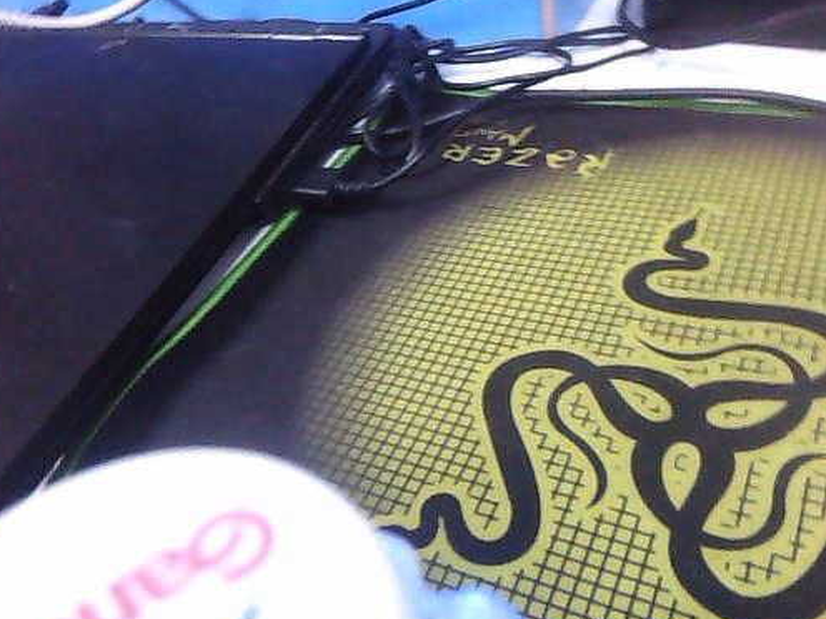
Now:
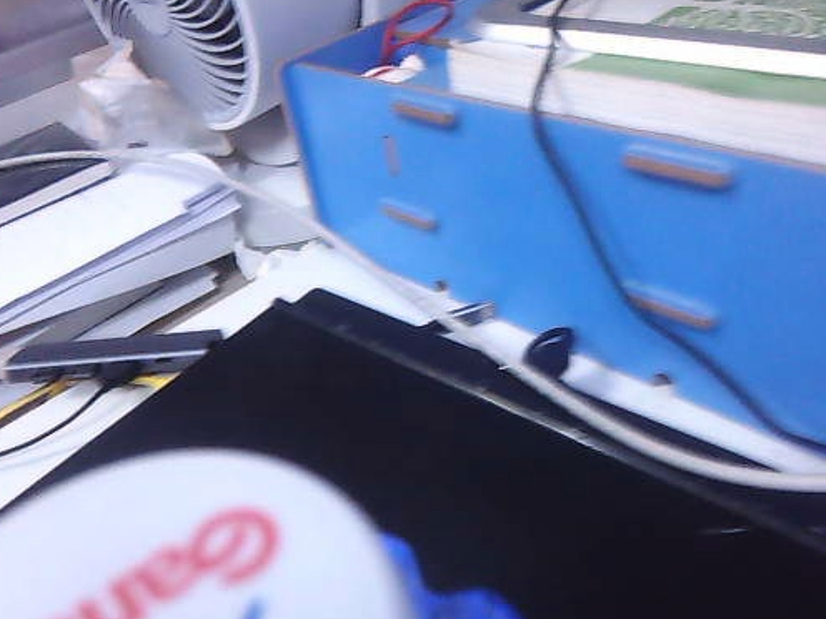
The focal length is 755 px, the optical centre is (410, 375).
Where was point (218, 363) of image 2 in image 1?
out of view
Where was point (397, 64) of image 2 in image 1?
out of view
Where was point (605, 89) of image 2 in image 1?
out of view
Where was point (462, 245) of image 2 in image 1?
out of view
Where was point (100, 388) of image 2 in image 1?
out of view
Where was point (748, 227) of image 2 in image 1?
out of view
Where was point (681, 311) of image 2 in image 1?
out of view
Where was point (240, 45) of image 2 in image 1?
out of view
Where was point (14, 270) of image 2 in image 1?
out of view
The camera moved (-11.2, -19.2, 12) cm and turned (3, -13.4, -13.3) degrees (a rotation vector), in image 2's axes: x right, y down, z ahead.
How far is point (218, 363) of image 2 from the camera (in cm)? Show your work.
Same point in image 1: out of view, so can't triangulate
Depth by eye ≈ 35.9 cm
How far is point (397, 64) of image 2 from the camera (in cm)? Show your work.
Same point in image 1: out of view, so can't triangulate
Depth by eye ≈ 43.9 cm
